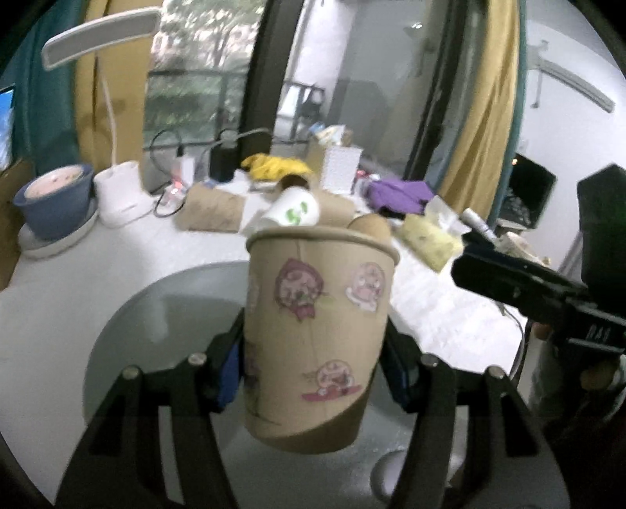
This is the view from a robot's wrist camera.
The point at (447,139) appears at a camera distance of ninety-eight centimetres.
The round grey mat at (157,337) appears at a camera distance of eighteen centimetres.
The point at (274,103) appears at a camera distance of forty-eight centimetres.
The point at (351,63) appears at a camera distance of fifty-six centimetres.
The point at (328,430) appears at a camera distance of seven centimetres.
The point at (126,344) appears at a camera distance of sixteen centimetres.
distance from the point at (447,139) to the round grey mat at (157,337) is roughly one hundred thirty-four centimetres
Checking the point at (251,407) against the point at (400,416), the farther from the camera turns out to be the point at (400,416).
